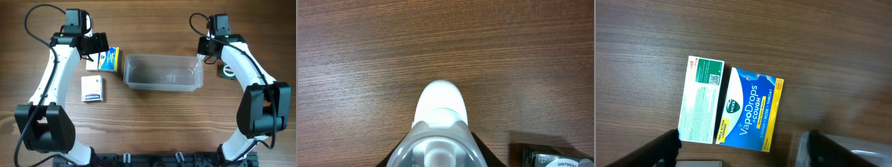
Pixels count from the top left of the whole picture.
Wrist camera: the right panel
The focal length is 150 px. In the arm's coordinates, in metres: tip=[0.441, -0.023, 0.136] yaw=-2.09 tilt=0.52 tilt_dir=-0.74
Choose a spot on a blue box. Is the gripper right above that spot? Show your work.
Blue box: pixel (751, 111)
Going straight down, the gripper lands at: (732, 112)
Error right in the image ≈ 0.026 m
Error up in the image ≈ 0.000 m
Image right, in the arm's axes = (cos(yaw), sin(yaw)) = (cos(-2.09), sin(-2.09)) = (-0.496, -0.868)
Image up, in the arm's axes = (-sin(yaw), cos(yaw)) = (0.868, -0.496)
Move = error right · image right + error up · image up = 0.026 · (-0.496, -0.868) + 0.000 · (0.868, -0.496) = (-0.013, -0.023) m
New position = tip + move = (0.441, -0.023) + (-0.013, -0.023) = (0.428, -0.046) m
Distance to move = √((-0.013)² + (-0.023)²) = 0.026 m
Lined up (within 0.02 m)? 0.026 ≥ 0.02, so no
